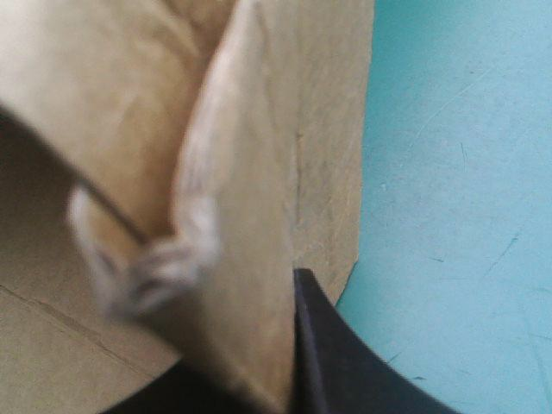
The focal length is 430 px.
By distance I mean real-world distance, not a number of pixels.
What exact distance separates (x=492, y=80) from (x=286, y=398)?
24.0cm

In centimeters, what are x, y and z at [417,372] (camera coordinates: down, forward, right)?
(8.4, 19.5, 6.4)

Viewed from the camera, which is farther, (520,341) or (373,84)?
(373,84)

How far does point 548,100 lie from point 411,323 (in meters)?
0.148

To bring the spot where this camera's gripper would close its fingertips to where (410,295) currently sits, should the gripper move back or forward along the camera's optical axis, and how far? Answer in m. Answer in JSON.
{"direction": "forward", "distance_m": 0.088}

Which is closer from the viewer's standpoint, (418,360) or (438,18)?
(418,360)

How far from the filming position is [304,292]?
101mm

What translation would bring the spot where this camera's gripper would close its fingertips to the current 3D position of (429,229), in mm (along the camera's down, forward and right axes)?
(-10, 101, 79)

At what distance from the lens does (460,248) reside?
0.216 metres

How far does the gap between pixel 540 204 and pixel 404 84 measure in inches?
4.04

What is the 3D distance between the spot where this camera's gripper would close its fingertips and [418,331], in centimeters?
11.0

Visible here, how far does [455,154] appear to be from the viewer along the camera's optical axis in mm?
239

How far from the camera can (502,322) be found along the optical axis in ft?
0.646

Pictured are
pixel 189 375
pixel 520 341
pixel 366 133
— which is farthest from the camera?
pixel 366 133

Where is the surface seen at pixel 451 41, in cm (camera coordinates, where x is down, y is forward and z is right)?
(-9.2, 27.4, 11.2)

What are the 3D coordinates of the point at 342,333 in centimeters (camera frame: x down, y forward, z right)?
(2.9, 8.5, 1.3)

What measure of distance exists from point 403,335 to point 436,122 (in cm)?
12.3

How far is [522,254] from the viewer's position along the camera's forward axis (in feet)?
0.684

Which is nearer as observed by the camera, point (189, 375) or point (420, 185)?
point (189, 375)

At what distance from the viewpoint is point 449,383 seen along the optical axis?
0.624 ft

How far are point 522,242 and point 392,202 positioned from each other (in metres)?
0.064

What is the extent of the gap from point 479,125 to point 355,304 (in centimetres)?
12.5

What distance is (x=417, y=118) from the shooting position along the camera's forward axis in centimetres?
25.5

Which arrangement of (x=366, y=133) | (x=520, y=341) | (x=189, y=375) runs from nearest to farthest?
(x=189, y=375) < (x=520, y=341) < (x=366, y=133)

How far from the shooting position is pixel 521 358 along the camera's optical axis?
7.44 inches

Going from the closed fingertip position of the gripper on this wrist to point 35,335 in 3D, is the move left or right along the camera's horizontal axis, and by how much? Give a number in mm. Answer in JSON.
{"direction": "left", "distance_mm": 130}

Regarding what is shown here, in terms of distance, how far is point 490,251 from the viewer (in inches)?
8.35
